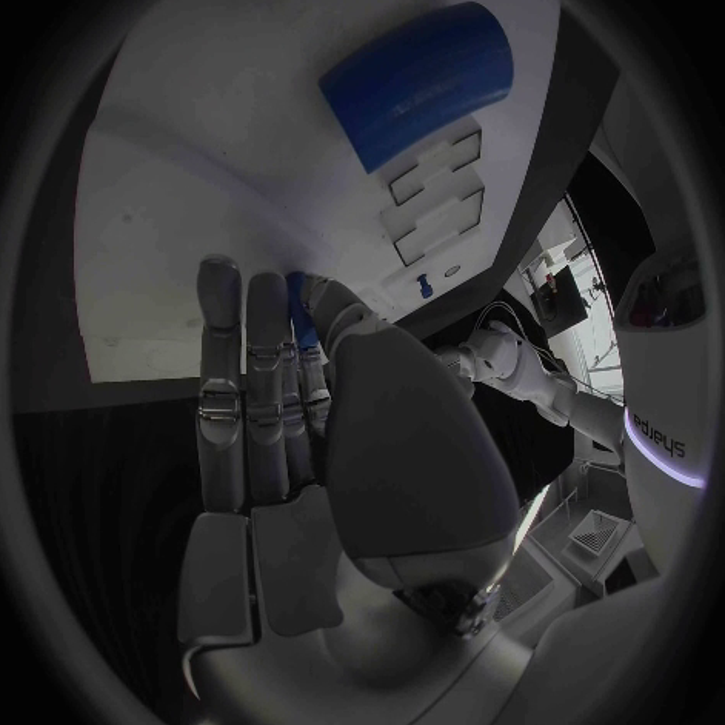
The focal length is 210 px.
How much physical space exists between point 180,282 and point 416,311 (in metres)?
0.35

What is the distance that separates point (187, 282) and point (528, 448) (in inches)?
65.53

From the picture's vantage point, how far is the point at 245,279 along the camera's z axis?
0.350 feet

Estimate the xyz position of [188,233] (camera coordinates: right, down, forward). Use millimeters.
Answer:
(-76, -45, 64)

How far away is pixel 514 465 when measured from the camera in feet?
3.58

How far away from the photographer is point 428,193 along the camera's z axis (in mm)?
104

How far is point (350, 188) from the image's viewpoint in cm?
9.7

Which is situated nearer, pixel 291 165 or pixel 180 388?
pixel 291 165

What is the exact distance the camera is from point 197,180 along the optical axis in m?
0.05

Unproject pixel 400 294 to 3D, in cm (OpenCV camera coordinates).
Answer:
(4.9, -6.9, 25.6)

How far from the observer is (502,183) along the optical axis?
0.12 metres

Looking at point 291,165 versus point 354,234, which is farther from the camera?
point 354,234

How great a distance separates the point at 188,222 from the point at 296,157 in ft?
0.17

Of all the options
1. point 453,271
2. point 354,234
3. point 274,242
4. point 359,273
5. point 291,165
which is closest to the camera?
point 291,165

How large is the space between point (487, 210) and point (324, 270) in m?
0.15

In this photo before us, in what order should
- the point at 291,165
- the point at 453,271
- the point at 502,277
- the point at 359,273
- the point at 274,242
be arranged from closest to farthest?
the point at 291,165 → the point at 274,242 → the point at 359,273 → the point at 453,271 → the point at 502,277

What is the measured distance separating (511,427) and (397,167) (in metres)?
1.47

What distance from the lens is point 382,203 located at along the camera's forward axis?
0.12 meters

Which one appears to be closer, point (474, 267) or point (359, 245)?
point (359, 245)

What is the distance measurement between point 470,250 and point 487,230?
3.0cm

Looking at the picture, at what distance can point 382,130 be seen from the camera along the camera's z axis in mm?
48

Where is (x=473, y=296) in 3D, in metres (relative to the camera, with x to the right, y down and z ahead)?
(0.270, -0.128, 0.454)

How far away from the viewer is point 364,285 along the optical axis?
20.0 cm
